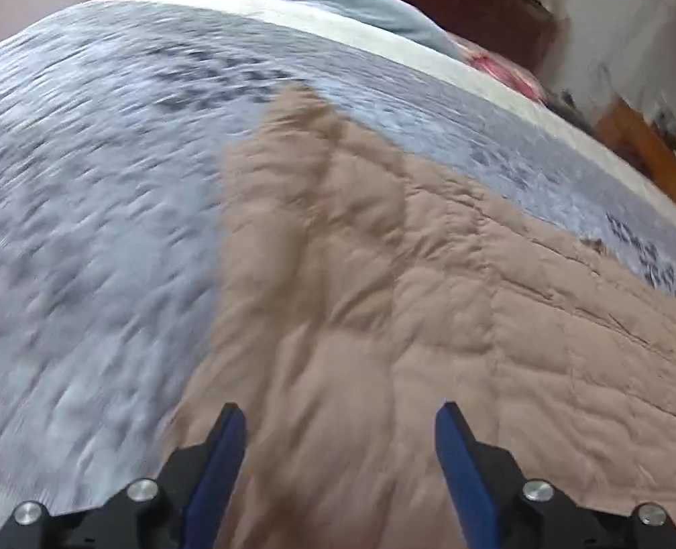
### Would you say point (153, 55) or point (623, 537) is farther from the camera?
Point (153, 55)

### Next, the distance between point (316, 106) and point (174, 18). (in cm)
38.1cm

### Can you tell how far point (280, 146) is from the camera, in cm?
21.3cm

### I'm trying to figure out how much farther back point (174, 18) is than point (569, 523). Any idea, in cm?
39.2cm

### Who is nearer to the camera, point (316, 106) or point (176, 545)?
Point (176, 545)

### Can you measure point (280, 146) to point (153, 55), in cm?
28.4cm

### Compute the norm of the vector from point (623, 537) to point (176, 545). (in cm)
8.8cm

